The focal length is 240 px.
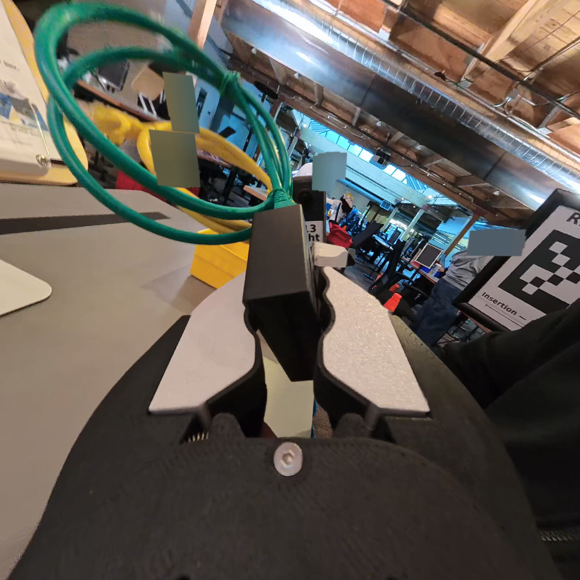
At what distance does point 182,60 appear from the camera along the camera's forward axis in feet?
0.402

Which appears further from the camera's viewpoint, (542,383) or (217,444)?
(542,383)

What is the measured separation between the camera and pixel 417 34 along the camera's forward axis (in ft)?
10.228

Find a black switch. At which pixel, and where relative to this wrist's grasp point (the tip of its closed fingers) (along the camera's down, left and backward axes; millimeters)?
(276, 260), offset (-2, 6, 45)

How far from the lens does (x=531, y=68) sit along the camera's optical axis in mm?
2951

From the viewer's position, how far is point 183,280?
52.5 cm

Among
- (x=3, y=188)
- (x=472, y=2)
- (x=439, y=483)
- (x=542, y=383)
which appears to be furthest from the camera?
(x=472, y=2)

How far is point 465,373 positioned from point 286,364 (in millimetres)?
372

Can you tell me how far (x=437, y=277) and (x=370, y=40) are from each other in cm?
330.0

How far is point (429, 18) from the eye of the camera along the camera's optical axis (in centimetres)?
306.0

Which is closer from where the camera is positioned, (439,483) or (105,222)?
(439,483)

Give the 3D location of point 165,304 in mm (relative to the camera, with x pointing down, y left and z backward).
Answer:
(25, 222, -434)

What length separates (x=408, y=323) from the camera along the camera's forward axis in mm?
3204

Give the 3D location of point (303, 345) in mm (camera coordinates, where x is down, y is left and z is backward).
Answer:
(25, -6, -109)

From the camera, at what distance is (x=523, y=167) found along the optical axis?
11.650ft

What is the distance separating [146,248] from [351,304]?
0.597m

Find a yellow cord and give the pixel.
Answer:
(219, 141)

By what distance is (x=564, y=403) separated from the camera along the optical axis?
0.765 ft

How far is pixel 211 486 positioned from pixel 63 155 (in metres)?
0.129

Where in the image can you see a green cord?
[125,161]
